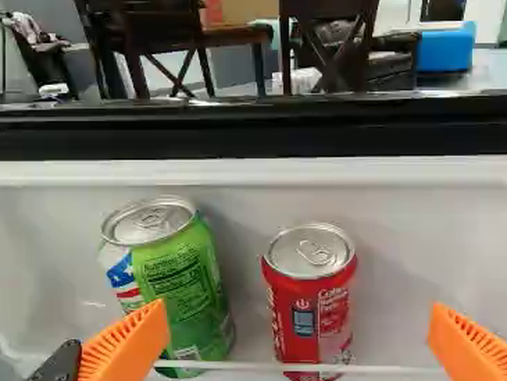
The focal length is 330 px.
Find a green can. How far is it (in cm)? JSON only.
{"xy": [157, 249], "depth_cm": 18.0}
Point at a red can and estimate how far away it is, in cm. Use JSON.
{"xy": [309, 263], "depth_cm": 18.6}
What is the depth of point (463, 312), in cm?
25.3
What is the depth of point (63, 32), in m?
2.487
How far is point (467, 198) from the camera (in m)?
0.205
